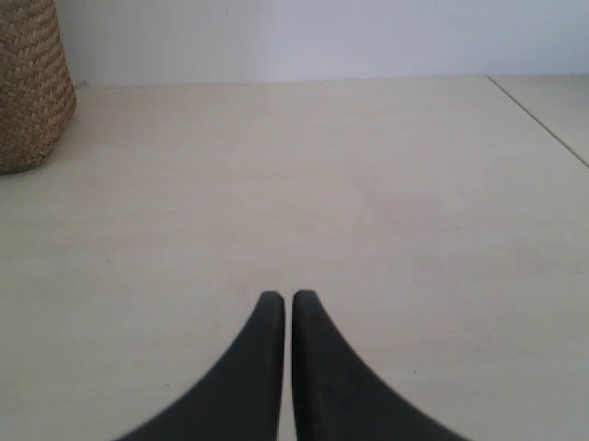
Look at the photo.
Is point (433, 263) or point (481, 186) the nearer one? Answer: Point (433, 263) is closest.
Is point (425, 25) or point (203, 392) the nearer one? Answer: Point (203, 392) is closest.
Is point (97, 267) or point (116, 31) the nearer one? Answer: Point (97, 267) is closest.
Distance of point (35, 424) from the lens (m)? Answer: Maybe 0.268 metres.
